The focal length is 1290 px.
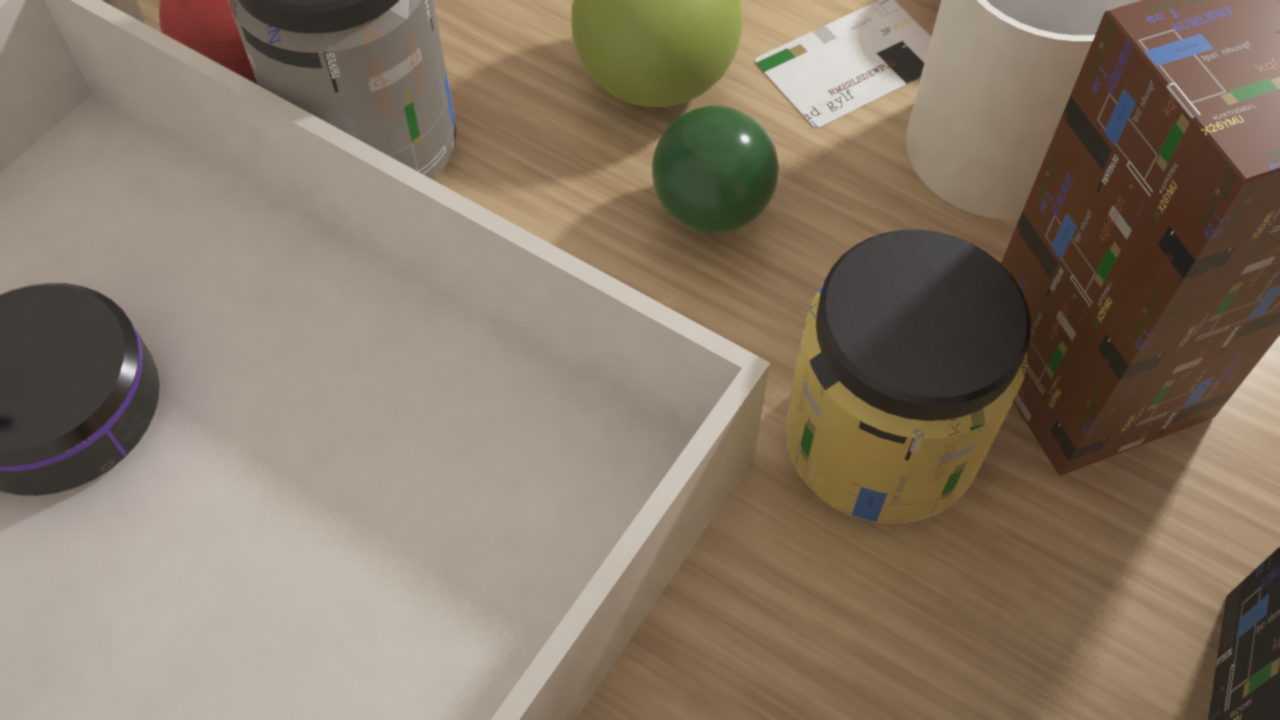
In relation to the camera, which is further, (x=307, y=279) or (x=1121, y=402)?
(x=307, y=279)

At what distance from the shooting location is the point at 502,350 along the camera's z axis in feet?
1.827

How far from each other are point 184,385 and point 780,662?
274 mm

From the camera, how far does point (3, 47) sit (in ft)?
1.886

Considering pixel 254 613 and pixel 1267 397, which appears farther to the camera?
pixel 1267 397

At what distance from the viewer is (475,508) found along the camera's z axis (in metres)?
0.518

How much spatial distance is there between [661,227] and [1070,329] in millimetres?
195

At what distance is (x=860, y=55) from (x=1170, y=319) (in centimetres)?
26.8

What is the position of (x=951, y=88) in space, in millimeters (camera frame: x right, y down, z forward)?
(134, -117, 555)

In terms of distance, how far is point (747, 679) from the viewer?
1.591 feet

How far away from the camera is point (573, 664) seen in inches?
16.93

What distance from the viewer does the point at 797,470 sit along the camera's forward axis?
0.523m

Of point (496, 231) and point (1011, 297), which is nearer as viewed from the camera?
point (1011, 297)

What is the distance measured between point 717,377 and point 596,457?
73 millimetres

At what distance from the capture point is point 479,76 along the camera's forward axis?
644 mm

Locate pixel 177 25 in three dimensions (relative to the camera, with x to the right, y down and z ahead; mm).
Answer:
(-213, -154, 593)

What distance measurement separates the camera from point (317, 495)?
1.709ft

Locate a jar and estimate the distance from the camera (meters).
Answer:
[905, 374], 0.440 meters

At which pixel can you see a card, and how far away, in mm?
(849,62), 648 mm
